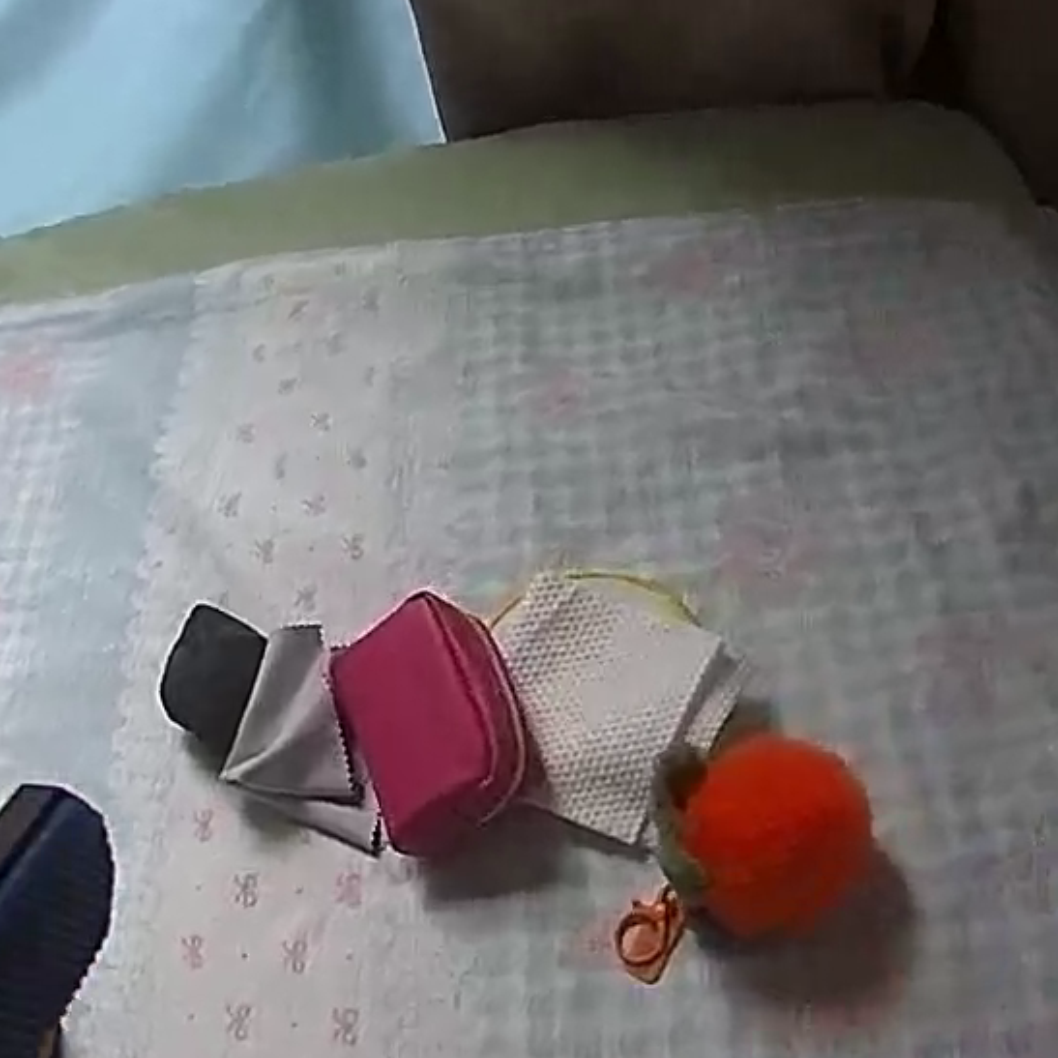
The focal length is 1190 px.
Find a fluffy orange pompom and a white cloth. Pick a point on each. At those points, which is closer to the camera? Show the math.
Fluffy orange pompom: pixel (774, 832), depth ≈ 40.8 cm
White cloth: pixel (623, 683), depth ≈ 50.1 cm
Comparison: 40.8 < 50.1
Answer: fluffy orange pompom
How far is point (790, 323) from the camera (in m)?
0.663
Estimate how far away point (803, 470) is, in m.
0.593
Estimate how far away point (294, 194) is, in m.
0.830
